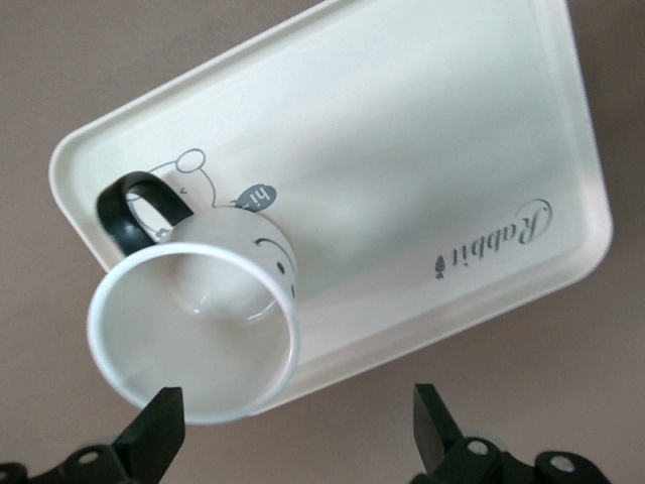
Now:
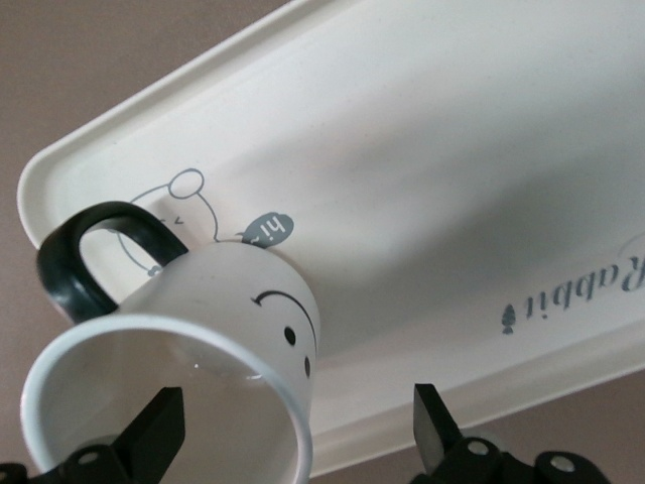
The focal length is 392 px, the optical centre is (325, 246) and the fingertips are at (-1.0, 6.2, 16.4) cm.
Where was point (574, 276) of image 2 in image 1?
[486, 233]
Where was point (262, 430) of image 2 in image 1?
[254, 354]
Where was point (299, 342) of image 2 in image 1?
[287, 274]
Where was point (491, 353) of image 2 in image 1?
[427, 294]
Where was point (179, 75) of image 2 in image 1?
[189, 74]
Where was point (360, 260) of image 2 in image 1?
[328, 222]
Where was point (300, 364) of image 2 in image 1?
[288, 288]
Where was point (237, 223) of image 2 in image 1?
[231, 192]
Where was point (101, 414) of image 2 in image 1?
[140, 340]
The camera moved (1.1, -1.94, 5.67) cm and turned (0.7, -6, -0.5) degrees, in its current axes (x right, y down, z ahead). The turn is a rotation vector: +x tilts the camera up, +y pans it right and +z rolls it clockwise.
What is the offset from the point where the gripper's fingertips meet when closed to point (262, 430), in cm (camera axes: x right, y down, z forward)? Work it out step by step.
In image 1: (254, 354)
Lens distortion: small
Without the rotation = (254, 354) rotated by (-0.7, 6, 0.5) degrees = (295, 357)
Parallax in y = 357 - 430 = -73 px
Pixels from centre = 357 - 246 = 111 px
Depth = (focal length * move down - pixels from centre * move ahead) / parallax = (392 * (-1.94) - 111 * 5.67) / (-73) = (-760.48 - 629.37) / (-73) = -1389.85 / (-73) = 19.0 cm
Right of the camera = (x - centre x) * depth / focal length = (262 - 325) * 19.0 / 392 = -3.1 cm
Down from the camera = (y - centre y) * depth / focal length = (430 - 246) * 19.0 / 392 = 8.9 cm
From the fingertips = (right, down, depth) - fingertips = (-3.1, 8.9, 19.0) - (-1.0, 6.2, 16.4) = (-2.1, 2.7, 2.6) cm
If I closed now, would that point be between the fingertips? no
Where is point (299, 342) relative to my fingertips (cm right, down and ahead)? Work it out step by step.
In image 1: (287, 274)
Lens distortion: small
Without the rotation = (287, 274) rotated by (-0.7, 6, 0.5) degrees = (328, 279)
Parallax in y = 279 - 342 = -63 px
Pixels from centre = 279 - 246 = 33 px
Depth = (focal length * move down - pixels from centre * move ahead) / parallax = (392 * (-1.94) - 33 * 5.67) / (-63) = (-760.48 - 187.11) / (-63) = -947.59 / (-63) = 15.0 cm
Right of the camera = (x - centre x) * depth / focal length = (299 - 325) * 15.0 / 392 = -1.0 cm
Down from the camera = (y - centre y) * depth / focal length = (342 - 246) * 15.0 / 392 = 3.7 cm
From the fingertips = (right, down, depth) - fingertips = (-1.0, 3.7, 15.0) - (-1.0, 6.2, 16.4) = (0.0, -2.5, -1.4) cm
If I closed now, would that point be between the fingertips? no
